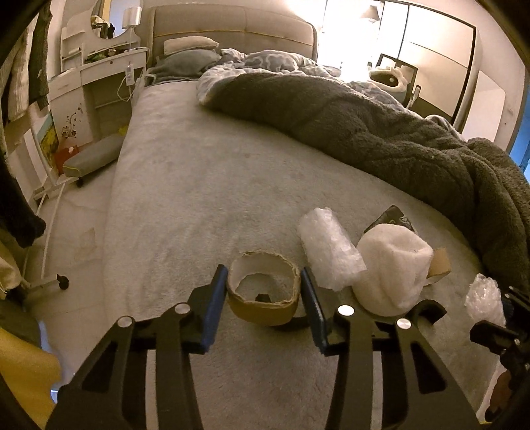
need distance the brown tape roll at (256, 262) to the bubble wrap at (335, 262)
No need to be exact.
roughly 0.05 m

Pick the farther one: the thick grey blanket at (359, 132) or the bubble wrap at (335, 262).
the thick grey blanket

How wide is the bubble wrap at (335, 262), so I know how far to open the claw? No need to be exact.
roughly 0.03 m

Give me the depth of the brown tape roll at (256, 262). No need to be exact.
roughly 0.14 m

